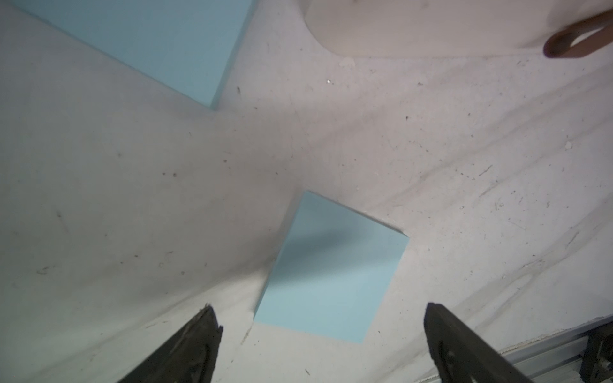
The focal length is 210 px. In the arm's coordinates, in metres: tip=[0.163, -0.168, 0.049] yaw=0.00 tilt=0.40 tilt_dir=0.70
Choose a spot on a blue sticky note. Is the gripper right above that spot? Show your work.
Blue sticky note: pixel (339, 257)
Spot straight below the gripper: (298, 270)
Error right in the image: about 0.026 m
Error up in the image: about 0.003 m
Image right, in the arm's axes = (cos(yaw), sin(yaw)) = (cos(0.00), sin(0.00)) = (1.000, 0.000)
Image up, in the arm's axes = (-sin(yaw), cos(yaw)) = (0.000, 1.000)
Move = error right * image right + error up * image up = 0.026 * (1.000, 0.000) + 0.003 * (0.000, 1.000) = (0.026, 0.003) m
Target = tip + move = (0.163, -0.168) + (0.026, 0.003) = (0.189, -0.165) m
Distance to move = sqrt(0.026^2 + 0.003^2) = 0.026 m
Lined up (within 0.02 m)? 0.026 >= 0.02, so no
